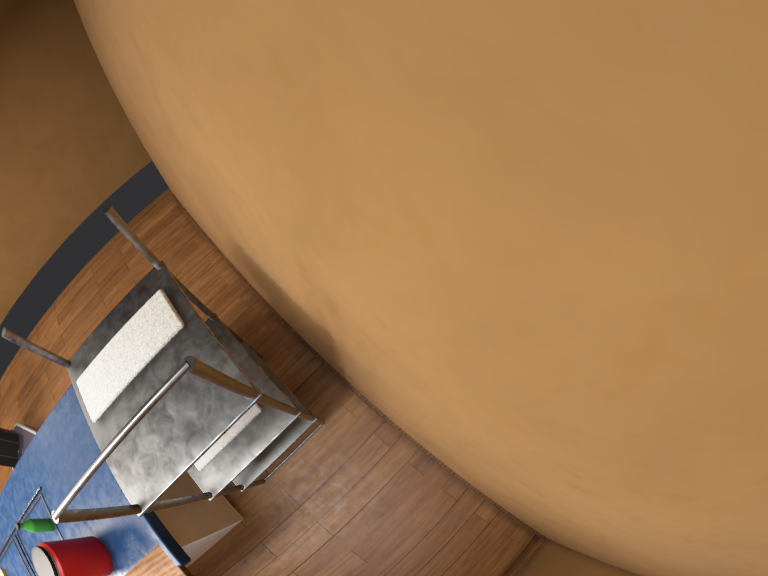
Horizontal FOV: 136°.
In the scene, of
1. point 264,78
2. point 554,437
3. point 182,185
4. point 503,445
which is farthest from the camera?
point 182,185

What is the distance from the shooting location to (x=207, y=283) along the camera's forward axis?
7.103ft

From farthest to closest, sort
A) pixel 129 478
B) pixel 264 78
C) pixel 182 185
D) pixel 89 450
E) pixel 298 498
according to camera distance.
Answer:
pixel 298 498 → pixel 182 185 → pixel 89 450 → pixel 129 478 → pixel 264 78

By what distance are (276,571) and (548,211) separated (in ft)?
7.17

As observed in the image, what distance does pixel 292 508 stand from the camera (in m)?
1.51

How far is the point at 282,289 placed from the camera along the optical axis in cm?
106.0

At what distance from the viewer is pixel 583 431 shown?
0.905 feet

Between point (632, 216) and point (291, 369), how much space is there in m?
1.99

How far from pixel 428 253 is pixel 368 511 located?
1.81 metres

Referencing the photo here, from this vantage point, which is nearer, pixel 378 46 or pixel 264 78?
pixel 378 46

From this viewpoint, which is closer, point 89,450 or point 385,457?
point 89,450

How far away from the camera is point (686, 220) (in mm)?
93

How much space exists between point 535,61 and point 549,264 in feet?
0.38

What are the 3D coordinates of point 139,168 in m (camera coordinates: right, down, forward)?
(-2.830, -1.383, 2.802)

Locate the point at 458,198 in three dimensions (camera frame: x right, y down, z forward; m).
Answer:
(0.048, -0.057, 0.197)

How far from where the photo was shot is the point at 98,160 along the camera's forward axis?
90.19 inches

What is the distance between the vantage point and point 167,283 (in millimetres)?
891

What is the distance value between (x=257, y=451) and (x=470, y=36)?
1.33 m

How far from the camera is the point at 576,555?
39.95 inches

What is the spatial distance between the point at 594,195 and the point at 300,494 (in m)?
1.97

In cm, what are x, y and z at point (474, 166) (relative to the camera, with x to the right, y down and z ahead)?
(5.1, -6.9, 16.8)

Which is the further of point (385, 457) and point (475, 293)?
point (385, 457)

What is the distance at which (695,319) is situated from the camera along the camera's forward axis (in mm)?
113
